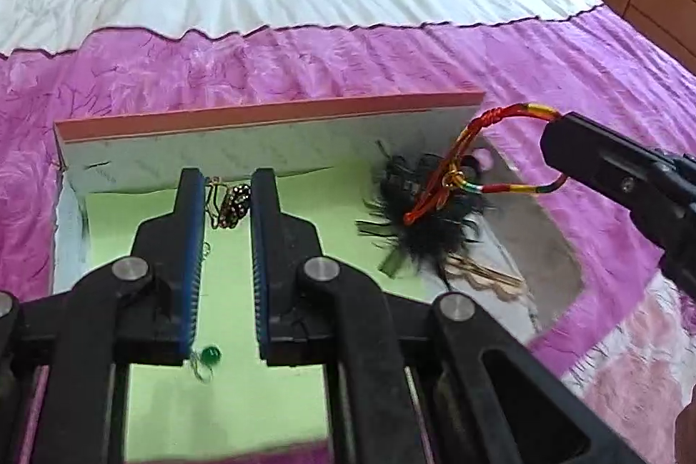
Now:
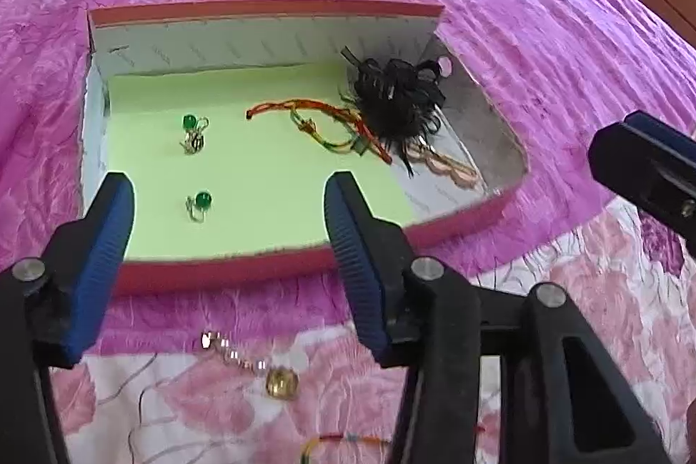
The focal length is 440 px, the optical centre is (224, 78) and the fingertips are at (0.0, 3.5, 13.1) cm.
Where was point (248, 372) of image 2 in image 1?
out of view
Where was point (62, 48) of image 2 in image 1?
[30, 151]
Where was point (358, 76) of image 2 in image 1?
[385, 175]
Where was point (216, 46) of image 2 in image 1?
[216, 157]
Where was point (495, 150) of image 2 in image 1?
[542, 255]
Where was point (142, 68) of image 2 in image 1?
[126, 184]
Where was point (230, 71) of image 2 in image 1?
[233, 184]
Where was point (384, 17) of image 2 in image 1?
[414, 112]
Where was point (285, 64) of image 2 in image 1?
[299, 172]
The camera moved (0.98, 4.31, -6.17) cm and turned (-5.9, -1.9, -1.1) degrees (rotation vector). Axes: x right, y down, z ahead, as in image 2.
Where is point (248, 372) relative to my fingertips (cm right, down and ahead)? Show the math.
Same point in image 1: out of view, so can't triangulate
Depth ≈ 18.8 cm
Right of the camera ≈ 1.2 cm
Down from the camera ≈ 15.1 cm
Offset = (right, down, depth) - fingertips = (1.2, 15.1, 18.8) - (0.0, 3.5, 13.1) = (1.2, 11.6, 5.7) cm
Between the fingers? no
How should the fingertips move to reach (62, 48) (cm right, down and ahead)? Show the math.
Same point in image 1: (30, 151)
Lens distortion: too large to triangulate
Depth ≈ 34.6 cm
Right of the camera ≈ -13.4 cm
Down from the camera ≈ -2.5 cm
Offset = (right, down, depth) - fingertips = (-13.4, -2.5, 34.6) - (0.0, 3.5, 13.1) = (-13.4, -6.0, 21.5) cm
Between the fingers? no
